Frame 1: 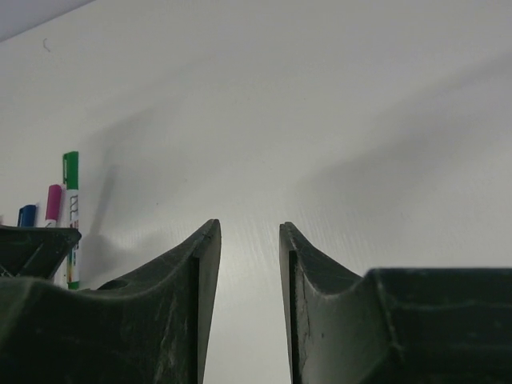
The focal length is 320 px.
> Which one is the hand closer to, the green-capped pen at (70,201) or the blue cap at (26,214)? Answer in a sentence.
Go with the green-capped pen.
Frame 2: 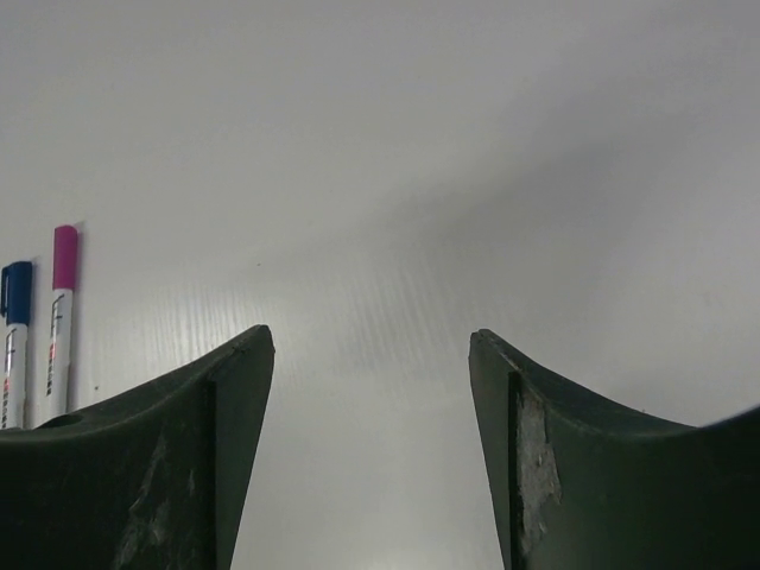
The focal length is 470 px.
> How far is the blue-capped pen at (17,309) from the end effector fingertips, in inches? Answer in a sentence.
That's about 10.4in.
